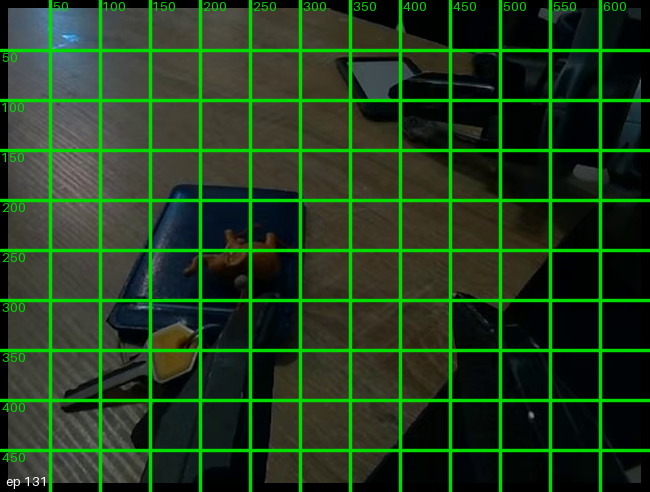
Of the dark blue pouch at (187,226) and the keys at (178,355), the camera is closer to the keys.
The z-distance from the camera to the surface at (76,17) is 50 cm.
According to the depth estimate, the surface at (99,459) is 17 cm from the camera.
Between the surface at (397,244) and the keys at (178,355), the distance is 13 cm.
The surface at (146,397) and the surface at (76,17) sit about 45 cm from each other.
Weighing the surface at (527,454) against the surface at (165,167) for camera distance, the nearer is the surface at (527,454).
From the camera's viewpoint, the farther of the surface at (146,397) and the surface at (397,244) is the surface at (397,244).
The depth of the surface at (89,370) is 19 cm.
